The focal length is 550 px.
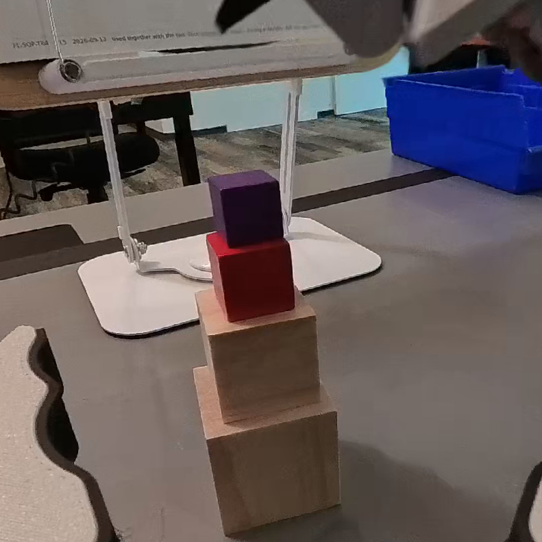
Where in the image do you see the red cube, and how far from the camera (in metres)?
(251, 277), 0.191 metres

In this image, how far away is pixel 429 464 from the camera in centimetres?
23.8

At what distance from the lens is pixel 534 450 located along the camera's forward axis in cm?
23.9

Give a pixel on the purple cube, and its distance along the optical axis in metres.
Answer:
(246, 208), 0.187 metres

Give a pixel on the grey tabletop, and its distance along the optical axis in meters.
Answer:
(510, 324), 0.346 meters

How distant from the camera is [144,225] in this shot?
0.610 metres

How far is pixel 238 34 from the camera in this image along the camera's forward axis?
15.46 inches

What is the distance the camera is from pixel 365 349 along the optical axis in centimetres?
33.6
